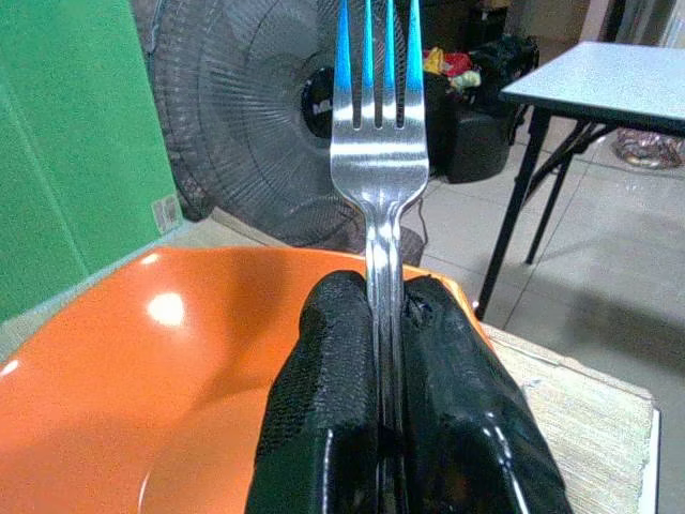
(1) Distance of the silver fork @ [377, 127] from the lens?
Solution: About 4.8 in
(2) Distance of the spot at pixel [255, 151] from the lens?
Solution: About 21.3 in
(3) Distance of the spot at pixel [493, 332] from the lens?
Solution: About 10.0 in
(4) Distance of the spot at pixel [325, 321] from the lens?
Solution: About 3.0 in
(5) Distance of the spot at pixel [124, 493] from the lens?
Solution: About 7.0 in
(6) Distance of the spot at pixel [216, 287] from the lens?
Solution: About 8.8 in
